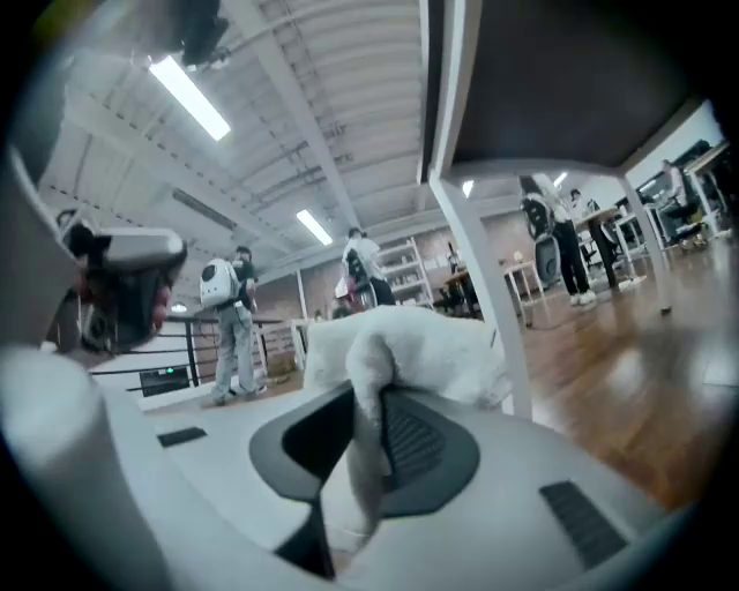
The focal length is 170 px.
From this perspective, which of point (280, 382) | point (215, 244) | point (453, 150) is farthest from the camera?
point (215, 244)

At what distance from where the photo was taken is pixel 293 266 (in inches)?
188.42

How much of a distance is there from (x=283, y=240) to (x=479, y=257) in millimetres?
4681

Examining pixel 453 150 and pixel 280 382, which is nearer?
pixel 453 150

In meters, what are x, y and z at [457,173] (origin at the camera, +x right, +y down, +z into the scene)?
(0.228, -0.316, 0.379)

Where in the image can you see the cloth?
(408, 345)

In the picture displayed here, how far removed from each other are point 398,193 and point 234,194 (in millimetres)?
3402

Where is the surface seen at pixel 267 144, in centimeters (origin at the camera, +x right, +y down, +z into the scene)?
(-149.2, -214.4, 183.5)

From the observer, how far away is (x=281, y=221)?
356.7 cm

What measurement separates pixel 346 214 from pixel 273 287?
3.129 m

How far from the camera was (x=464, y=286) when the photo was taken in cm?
269.4

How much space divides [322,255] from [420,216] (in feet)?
9.446

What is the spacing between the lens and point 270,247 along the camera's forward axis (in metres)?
4.258

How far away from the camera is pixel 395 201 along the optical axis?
399.1cm

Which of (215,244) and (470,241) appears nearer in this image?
(470,241)

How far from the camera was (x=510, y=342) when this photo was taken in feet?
0.986

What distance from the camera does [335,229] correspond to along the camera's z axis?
14.934 ft

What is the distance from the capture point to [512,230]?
3.991 m
